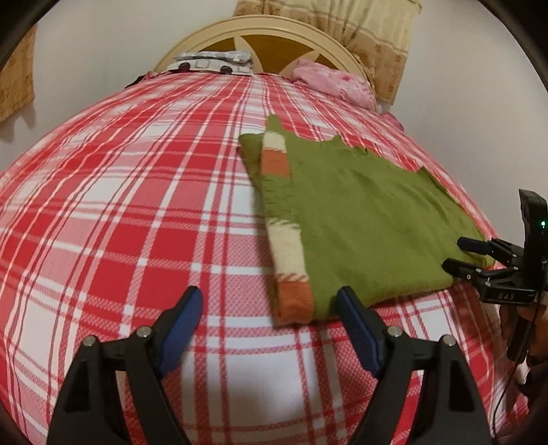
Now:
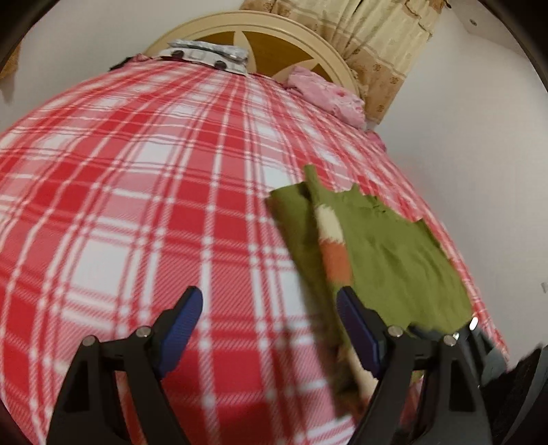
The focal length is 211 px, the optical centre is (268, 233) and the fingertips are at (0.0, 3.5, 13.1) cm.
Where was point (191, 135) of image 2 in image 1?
[184, 118]
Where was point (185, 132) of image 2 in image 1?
[180, 116]
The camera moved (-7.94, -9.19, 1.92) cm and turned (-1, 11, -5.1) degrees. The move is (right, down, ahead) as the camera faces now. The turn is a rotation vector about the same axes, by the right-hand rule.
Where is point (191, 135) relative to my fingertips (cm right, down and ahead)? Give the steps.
In image 1: (184, 118)
Lens distortion: too large to triangulate
Depth by eye ~ 27.0 cm
Right of the camera ~ -11.2 cm
Down from the camera ~ -14.4 cm
Offset = (right, down, depth) - fingertips = (-11.2, -14.4, 27.0) - (0.0, 3.5, 13.1) = (-11.2, -17.9, 13.9) cm
Is that point where the fingertips would close? no
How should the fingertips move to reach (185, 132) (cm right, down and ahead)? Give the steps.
In image 1: (180, 116)
Lens distortion: too large to triangulate
Depth by eye ~ 27.0 cm
Right of the camera ~ -12.3 cm
Down from the camera ~ -15.0 cm
Offset = (right, down, depth) - fingertips = (-12.3, -15.0, 27.0) - (0.0, 3.5, 13.1) = (-12.3, -18.5, 13.9) cm
Is that point where the fingertips would close? no
